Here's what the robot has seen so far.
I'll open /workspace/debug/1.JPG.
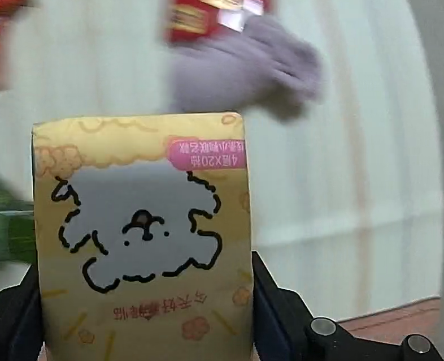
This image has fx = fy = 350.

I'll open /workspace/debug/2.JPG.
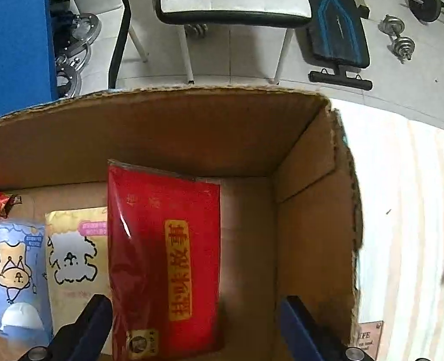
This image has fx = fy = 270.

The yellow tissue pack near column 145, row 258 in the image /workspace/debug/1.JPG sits ninety-two millimetres from the camera.
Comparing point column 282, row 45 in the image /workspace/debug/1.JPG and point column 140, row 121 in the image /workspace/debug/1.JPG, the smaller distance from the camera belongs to point column 140, row 121 in the image /workspace/debug/1.JPG.
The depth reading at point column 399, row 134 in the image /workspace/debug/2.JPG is two hundred eighteen millimetres.
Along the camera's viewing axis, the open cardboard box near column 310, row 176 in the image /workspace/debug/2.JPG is one hundred twenty-three millimetres out.
